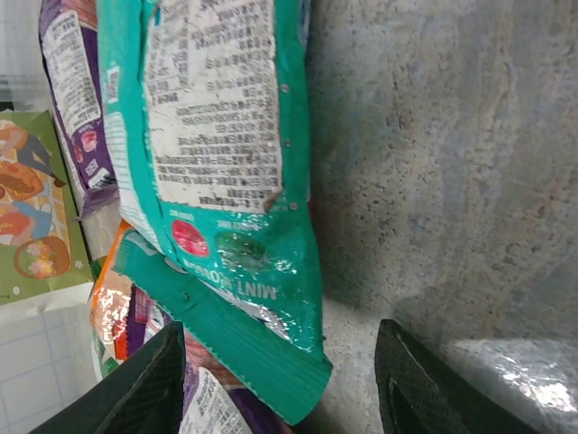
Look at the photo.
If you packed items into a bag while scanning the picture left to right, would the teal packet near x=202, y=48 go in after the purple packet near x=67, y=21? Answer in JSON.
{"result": "yes"}
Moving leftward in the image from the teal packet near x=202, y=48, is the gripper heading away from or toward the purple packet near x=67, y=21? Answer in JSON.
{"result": "toward"}
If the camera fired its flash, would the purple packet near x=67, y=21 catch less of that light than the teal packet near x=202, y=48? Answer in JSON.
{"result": "yes"}
